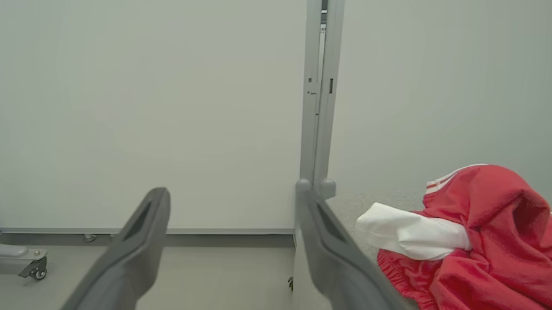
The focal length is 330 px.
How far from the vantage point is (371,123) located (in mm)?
866

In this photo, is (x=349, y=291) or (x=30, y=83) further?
(x=30, y=83)

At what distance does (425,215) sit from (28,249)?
0.97m

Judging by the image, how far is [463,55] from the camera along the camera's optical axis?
828mm

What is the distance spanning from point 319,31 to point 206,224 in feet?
1.94

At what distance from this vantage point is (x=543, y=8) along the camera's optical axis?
808 millimetres

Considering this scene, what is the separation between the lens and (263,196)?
0.91 metres

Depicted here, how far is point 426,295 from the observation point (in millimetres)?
320

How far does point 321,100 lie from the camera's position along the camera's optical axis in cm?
83.7

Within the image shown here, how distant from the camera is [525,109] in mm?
881

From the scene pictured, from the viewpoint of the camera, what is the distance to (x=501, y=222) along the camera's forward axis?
28.9 centimetres

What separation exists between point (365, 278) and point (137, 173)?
88.4cm

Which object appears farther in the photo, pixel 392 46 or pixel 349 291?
pixel 392 46

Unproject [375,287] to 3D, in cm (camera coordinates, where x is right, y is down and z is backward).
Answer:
(2.2, 3.0, -7.5)

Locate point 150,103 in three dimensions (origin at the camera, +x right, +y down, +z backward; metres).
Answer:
(-0.322, -0.136, -0.802)

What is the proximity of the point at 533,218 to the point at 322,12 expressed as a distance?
0.63 metres

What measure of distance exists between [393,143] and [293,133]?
25.4 centimetres

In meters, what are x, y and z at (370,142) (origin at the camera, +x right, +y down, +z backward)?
(0.237, -0.031, -0.882)

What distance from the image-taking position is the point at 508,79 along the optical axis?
33.62 inches

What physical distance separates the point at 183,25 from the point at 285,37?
242 mm

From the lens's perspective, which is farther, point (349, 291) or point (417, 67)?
point (417, 67)
